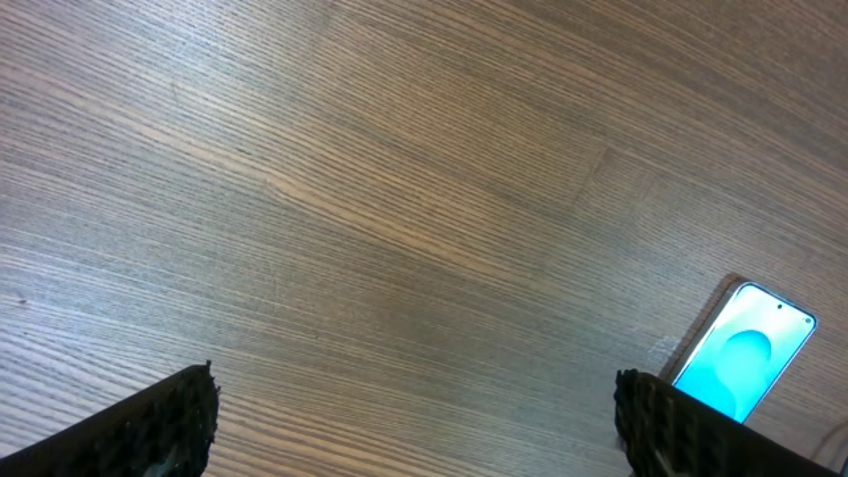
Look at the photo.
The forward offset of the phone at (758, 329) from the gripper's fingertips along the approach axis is 15.7 centimeters.
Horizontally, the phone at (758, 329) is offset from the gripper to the right.
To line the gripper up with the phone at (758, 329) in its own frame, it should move 22.1 centimeters right and 10.5 centimeters down.
